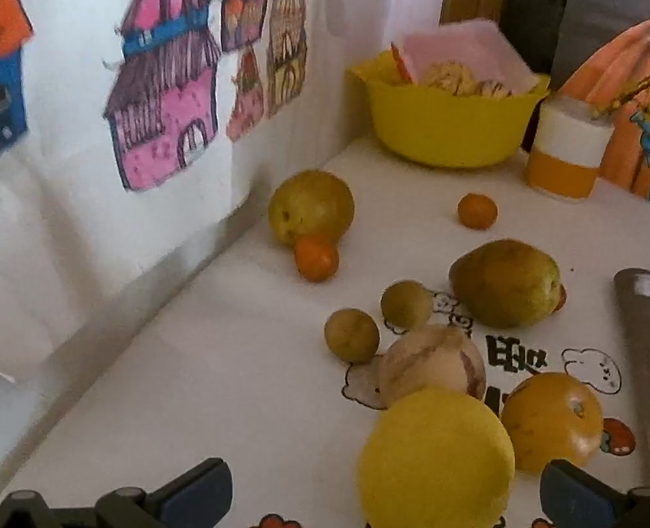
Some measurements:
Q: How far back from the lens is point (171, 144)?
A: Close to 233mm.
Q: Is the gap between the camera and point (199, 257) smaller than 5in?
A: nope
